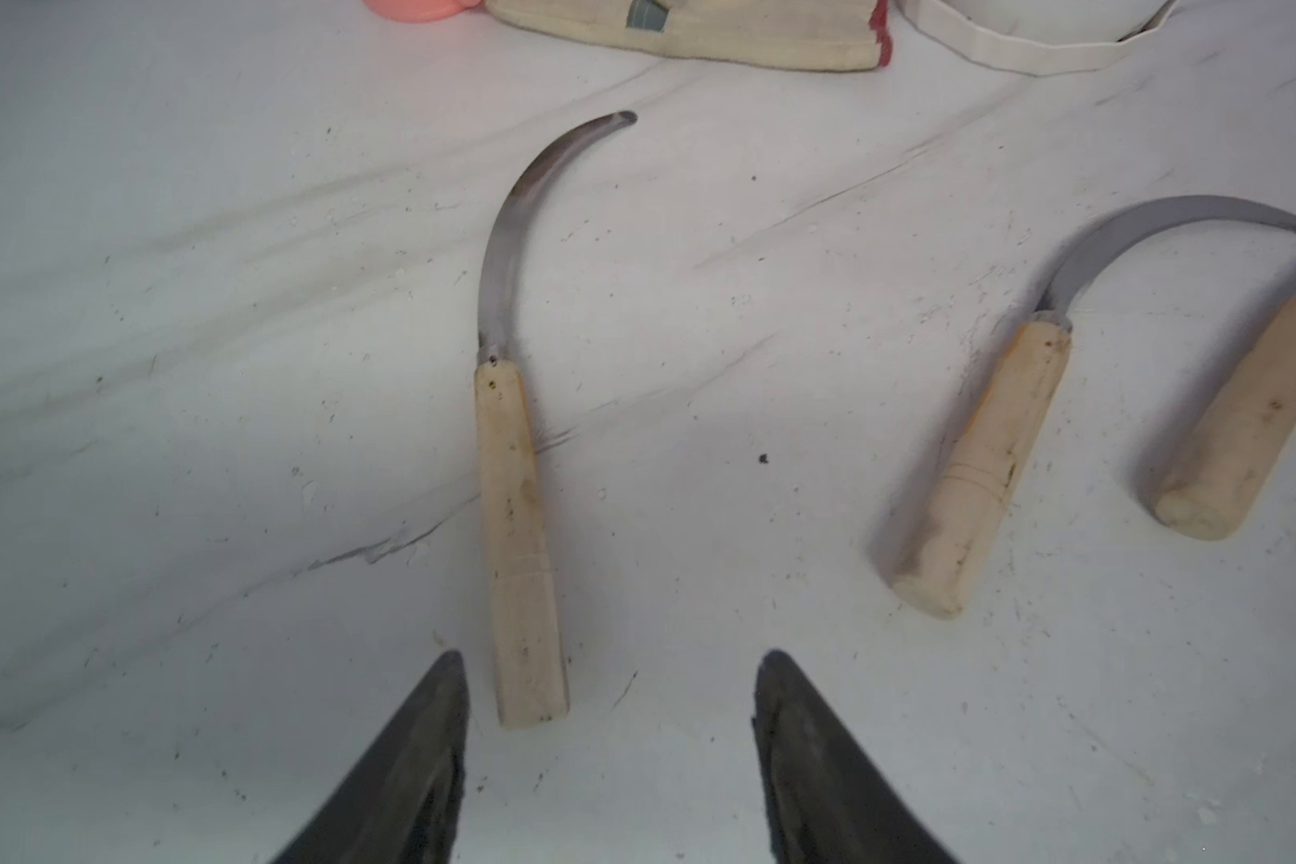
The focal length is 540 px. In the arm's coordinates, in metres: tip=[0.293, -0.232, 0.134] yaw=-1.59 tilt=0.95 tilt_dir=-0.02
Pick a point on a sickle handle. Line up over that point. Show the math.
Sickle handle: at (969, 500)
Where the gripper would land: (625, 679)
Gap right in the image ~ 0.125 m
Gap up in the image ~ 0.054 m
Image right, in the arm's axes = (cos(yaw), sin(yaw)) = (cos(-1.59), sin(-1.59)) = (-0.019, -1.000)
Image up, in the arm's axes = (-sin(yaw), cos(yaw)) = (1.000, -0.019)
Move = gap right * image right + gap up * image up = 0.125 * (-0.019, -1.000) + 0.054 * (1.000, -0.019) = (0.052, -0.126) m
New position = tip + move = (0.293, -0.232) + (0.052, -0.126) = (0.345, -0.358) m
Length of the move = sqrt(0.052**2 + (-0.126)**2) = 0.136 m
Already lined up (within 0.02 m)? 0.136 >= 0.02, so no
